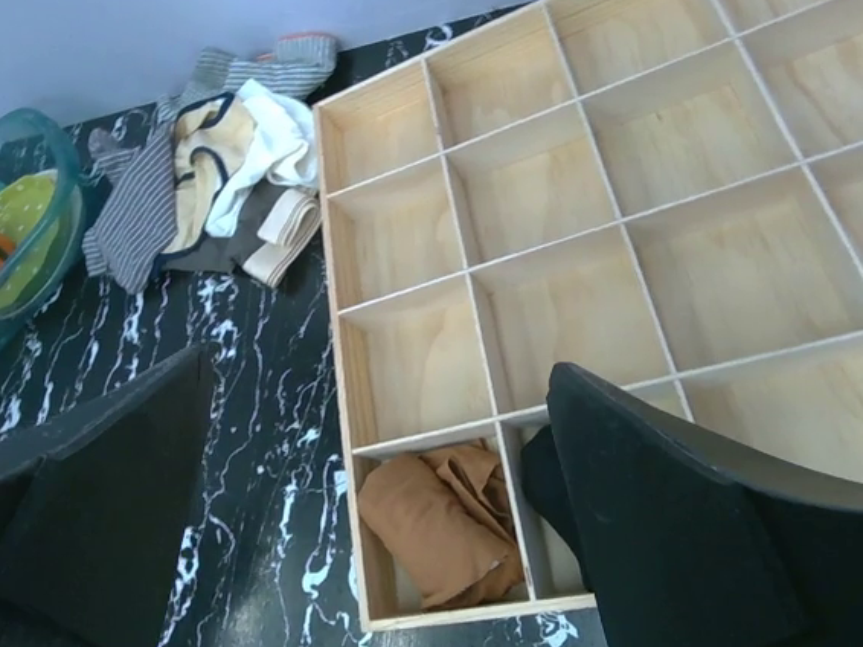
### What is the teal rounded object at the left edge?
A basket or bowl

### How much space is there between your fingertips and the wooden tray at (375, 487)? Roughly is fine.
roughly 0.28 m

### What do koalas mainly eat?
Eucalyptus leaves

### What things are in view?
A divided wooden tray, a pile of clothes, some folded cloth, a teal basket and dark gripper jaws on a black marbled surface.

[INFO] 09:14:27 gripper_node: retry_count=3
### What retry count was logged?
The logged retry count was 3.

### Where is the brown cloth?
In a compartment of the wooden tray

